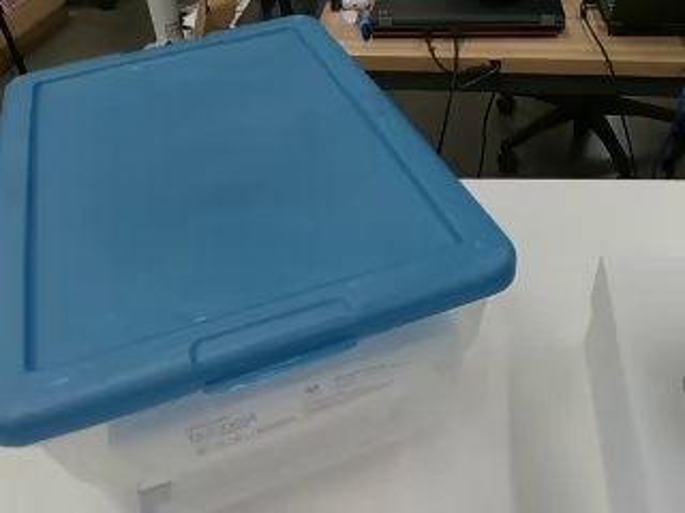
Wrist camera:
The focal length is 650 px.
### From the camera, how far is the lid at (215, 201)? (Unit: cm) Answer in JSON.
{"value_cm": 45}

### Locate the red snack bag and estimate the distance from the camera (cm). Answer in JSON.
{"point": null, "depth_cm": null}

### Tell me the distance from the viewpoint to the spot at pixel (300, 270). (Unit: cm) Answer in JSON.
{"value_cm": 39}

